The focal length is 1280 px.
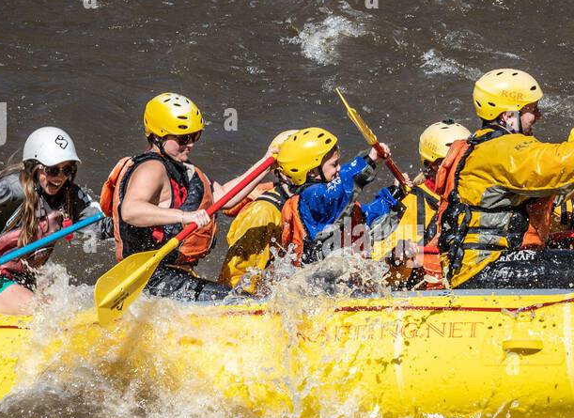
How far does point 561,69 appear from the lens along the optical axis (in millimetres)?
10897

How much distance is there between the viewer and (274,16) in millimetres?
11612

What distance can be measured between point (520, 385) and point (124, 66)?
6.00 metres

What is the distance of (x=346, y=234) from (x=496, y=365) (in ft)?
4.23

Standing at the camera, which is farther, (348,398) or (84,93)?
(84,93)

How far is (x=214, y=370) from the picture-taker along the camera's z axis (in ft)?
20.5

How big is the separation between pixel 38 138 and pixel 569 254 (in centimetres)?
279

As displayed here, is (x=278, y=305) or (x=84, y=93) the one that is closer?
(x=278, y=305)

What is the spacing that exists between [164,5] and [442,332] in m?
6.54

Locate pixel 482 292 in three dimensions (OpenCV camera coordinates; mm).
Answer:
(954, 407, 6191)

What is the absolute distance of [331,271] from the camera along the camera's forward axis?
6492mm

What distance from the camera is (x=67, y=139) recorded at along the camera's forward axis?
6.81m

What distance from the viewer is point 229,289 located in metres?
6.83

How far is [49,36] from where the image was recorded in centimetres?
1131

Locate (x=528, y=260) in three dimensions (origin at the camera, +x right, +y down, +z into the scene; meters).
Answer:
(1.21, 0.26, 6.37)

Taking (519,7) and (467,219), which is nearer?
(467,219)

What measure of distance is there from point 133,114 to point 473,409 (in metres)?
5.18

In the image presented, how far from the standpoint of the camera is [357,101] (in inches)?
417

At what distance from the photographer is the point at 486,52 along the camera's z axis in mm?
11137

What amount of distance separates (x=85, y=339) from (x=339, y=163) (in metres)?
1.63

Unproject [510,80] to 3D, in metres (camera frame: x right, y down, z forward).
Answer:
(1.12, -0.65, 6.41)
